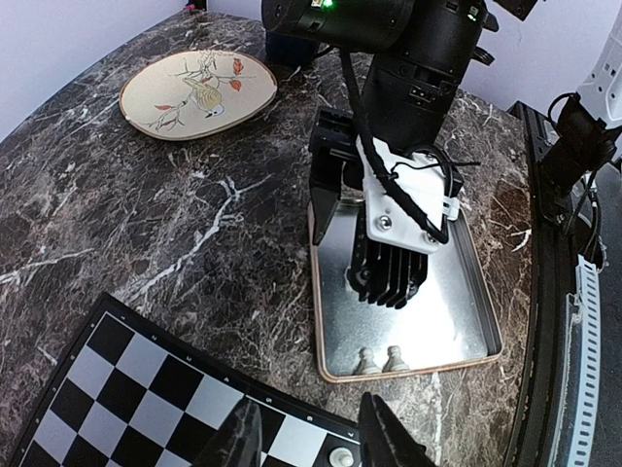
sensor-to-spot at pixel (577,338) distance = 27 cm.
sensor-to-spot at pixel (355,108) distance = 18 cm.
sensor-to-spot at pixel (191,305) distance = 26 cm.
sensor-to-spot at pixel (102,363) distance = 21 cm.
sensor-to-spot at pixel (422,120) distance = 18 cm.
